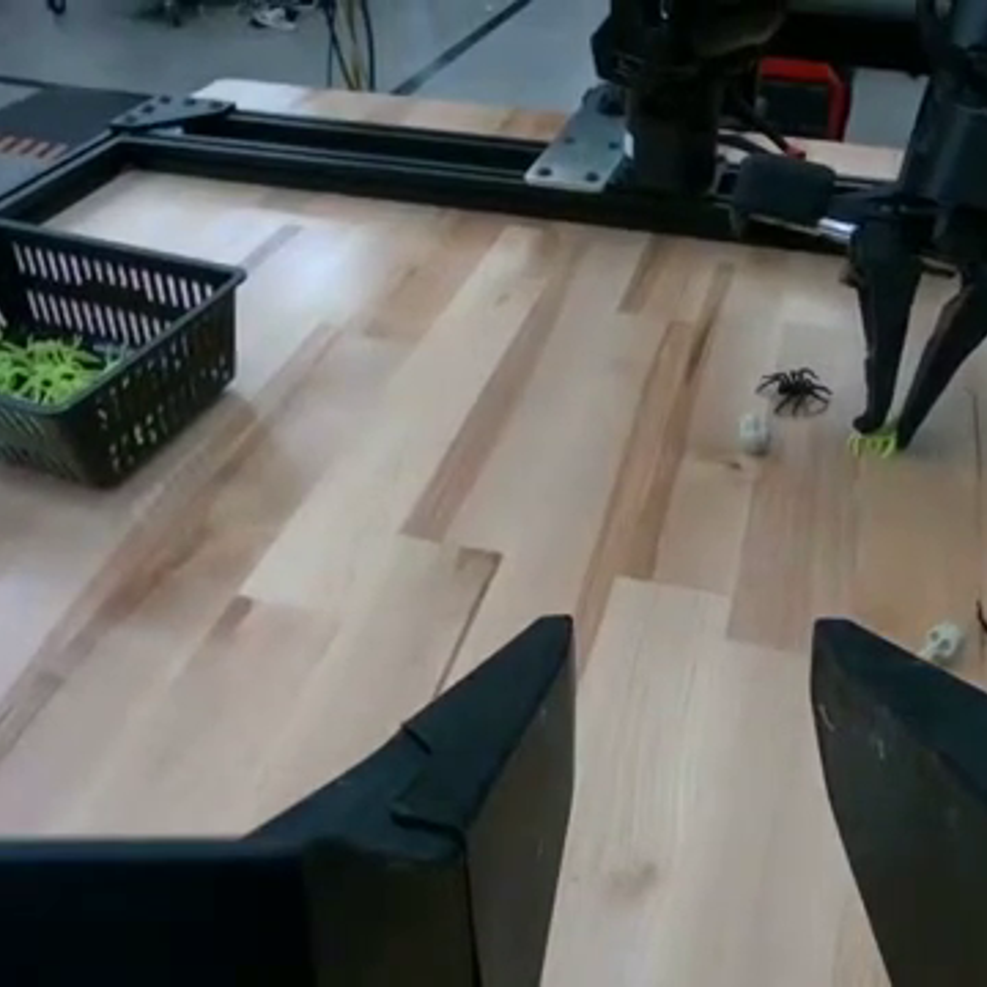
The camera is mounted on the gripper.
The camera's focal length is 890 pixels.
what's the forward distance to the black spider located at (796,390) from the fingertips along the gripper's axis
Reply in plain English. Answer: 313 millimetres in the pointing direction.
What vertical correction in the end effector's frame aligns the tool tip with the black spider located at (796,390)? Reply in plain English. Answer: Move the gripper 38 millimetres down.
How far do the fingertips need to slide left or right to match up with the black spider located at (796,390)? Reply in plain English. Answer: My estimate is 73 millimetres to the right.
